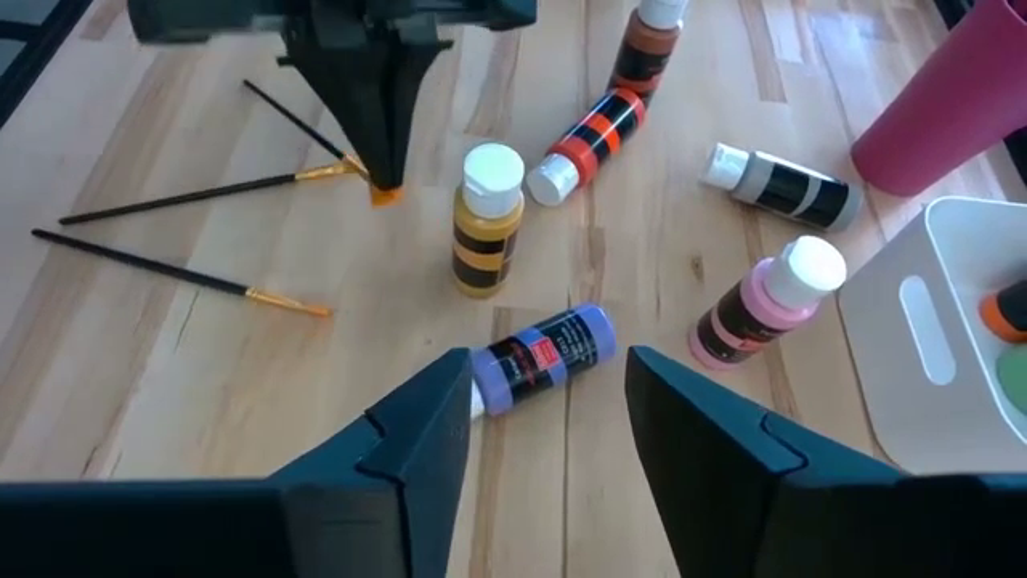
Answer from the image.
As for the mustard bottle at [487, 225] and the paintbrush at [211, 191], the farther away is the paintbrush.
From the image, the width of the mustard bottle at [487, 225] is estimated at 3.2cm.
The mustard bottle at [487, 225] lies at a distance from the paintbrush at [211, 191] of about 19.0cm.
